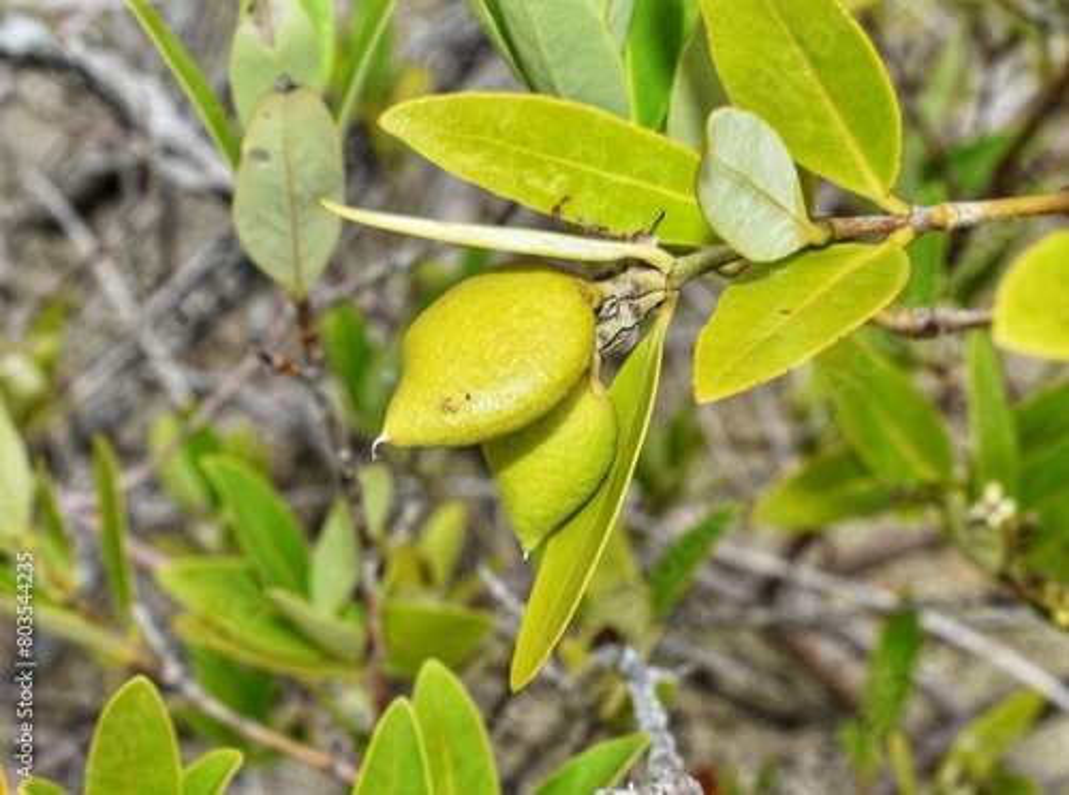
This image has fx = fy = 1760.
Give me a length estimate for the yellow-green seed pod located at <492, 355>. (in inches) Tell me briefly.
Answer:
I make the yellow-green seed pod located at <492, 355> about 1.1 inches.
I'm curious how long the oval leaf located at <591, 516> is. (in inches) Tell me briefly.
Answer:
Maybe 1.9 inches.
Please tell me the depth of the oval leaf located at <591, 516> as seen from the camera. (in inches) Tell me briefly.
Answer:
Its depth is about 8.0 inches.
